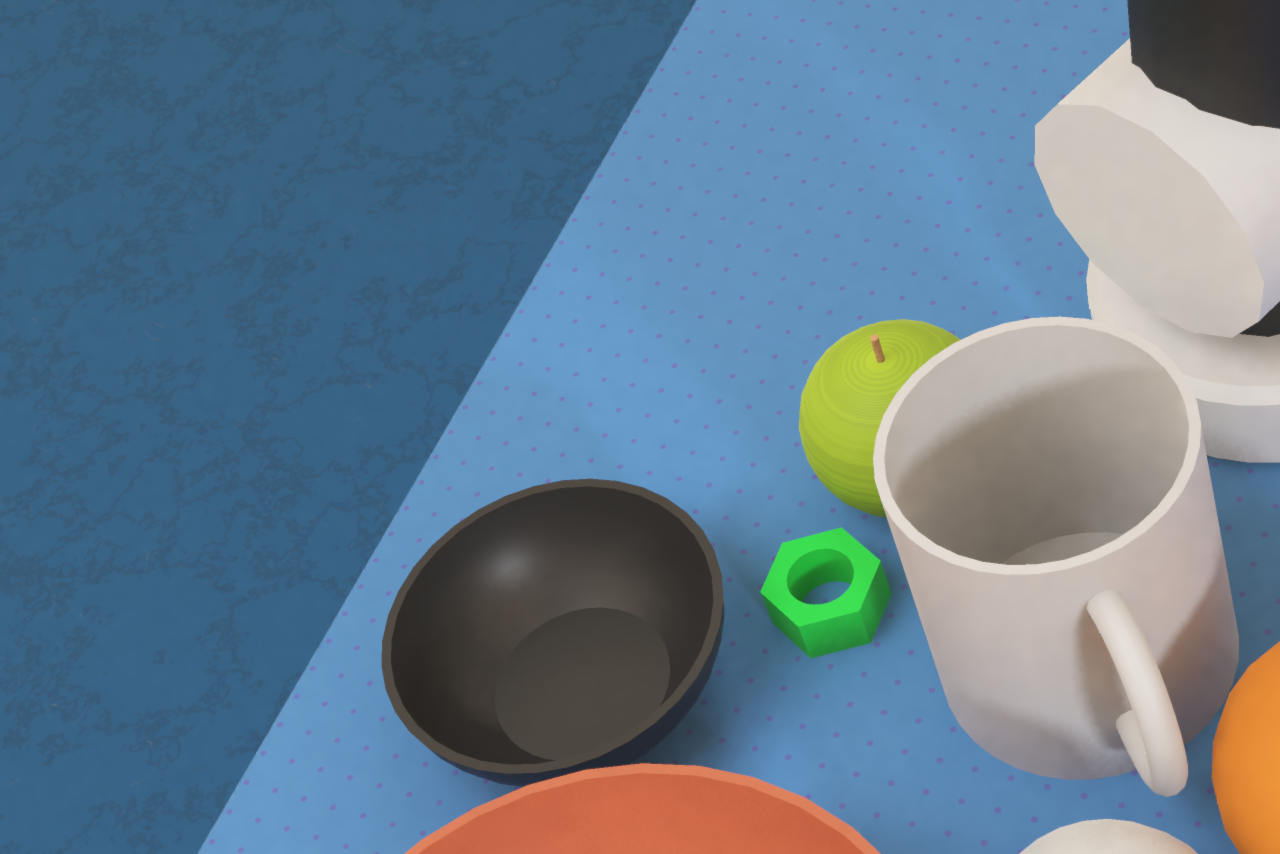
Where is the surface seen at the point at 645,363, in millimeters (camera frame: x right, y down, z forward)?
(2, -21, 894)

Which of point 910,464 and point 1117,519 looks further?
point 1117,519

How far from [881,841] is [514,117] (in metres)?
1.456

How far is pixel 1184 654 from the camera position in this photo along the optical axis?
0.721 metres

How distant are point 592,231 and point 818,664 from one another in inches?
8.32

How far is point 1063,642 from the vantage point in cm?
69.9

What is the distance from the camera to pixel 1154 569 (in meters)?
0.688

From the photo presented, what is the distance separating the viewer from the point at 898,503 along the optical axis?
2.385 feet

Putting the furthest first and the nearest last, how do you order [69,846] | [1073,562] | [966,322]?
[69,846] > [966,322] > [1073,562]

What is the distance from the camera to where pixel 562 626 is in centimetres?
82.8

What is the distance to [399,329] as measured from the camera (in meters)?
2.036

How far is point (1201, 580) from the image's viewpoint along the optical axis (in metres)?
0.710

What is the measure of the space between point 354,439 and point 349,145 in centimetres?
32.0

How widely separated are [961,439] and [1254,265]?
0.094 m

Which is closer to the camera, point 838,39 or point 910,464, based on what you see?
point 910,464

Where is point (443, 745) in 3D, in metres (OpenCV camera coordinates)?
(-0.056, 0.091, 0.770)

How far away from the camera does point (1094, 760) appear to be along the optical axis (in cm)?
74.1

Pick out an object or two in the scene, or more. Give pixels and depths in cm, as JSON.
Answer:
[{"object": "bowl", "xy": [555, 631], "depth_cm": 82.8}, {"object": "nut", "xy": [815, 570], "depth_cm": 81.1}]
